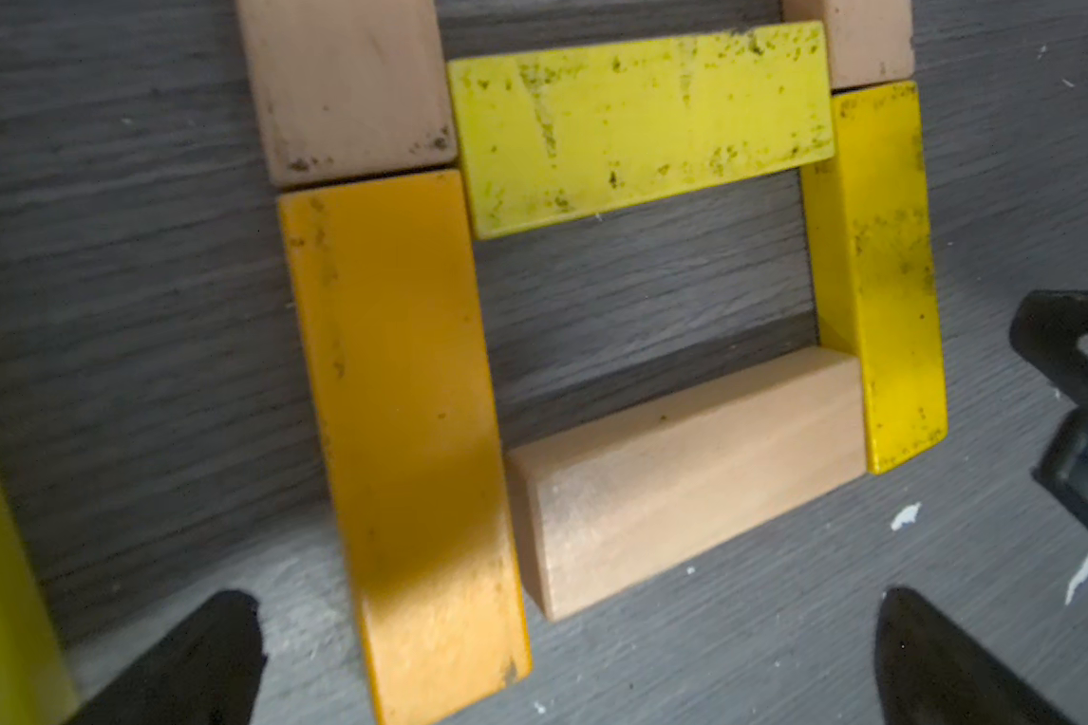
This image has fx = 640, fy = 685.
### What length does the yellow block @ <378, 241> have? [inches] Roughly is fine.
4in.

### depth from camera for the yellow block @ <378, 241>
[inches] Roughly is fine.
4in.

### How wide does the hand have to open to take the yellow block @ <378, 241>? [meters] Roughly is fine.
0.03m.

